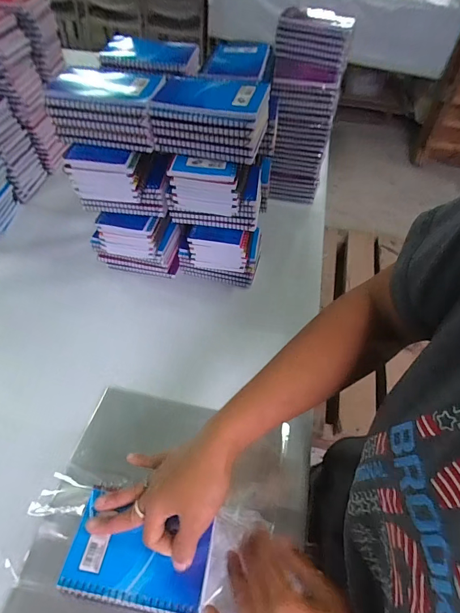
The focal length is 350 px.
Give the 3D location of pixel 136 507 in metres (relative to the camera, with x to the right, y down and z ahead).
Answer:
(-0.091, 0.196, 0.340)

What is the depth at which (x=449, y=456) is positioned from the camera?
7.68 inches

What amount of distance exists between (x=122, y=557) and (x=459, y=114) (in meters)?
2.704

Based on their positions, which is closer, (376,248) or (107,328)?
(107,328)

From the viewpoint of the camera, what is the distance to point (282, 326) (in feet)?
1.928

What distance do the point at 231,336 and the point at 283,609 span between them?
1.131 feet

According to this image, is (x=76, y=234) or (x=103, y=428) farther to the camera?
(x=76, y=234)

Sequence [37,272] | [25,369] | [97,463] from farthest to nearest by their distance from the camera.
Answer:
[37,272]
[25,369]
[97,463]

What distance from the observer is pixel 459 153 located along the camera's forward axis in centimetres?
231.3

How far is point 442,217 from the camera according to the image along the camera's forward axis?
0.936 feet

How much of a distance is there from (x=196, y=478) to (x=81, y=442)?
0.669ft

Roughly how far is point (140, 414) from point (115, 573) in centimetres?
17.9

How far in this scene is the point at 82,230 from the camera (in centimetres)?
68.3

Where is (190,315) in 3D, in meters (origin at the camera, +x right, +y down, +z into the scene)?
(-0.064, 0.015, 0.567)

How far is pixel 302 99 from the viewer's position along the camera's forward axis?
0.613m

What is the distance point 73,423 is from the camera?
46.9 centimetres

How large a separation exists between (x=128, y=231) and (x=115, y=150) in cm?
12.0

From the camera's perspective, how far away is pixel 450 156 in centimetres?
233.1

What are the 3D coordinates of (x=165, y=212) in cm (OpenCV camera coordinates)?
(-9.9, -14.4, 53.8)

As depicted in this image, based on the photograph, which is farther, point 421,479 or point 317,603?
point 317,603

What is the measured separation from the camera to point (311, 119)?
2.093ft

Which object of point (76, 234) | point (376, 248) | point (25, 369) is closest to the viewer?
point (25, 369)

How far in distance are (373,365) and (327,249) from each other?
1.322 metres
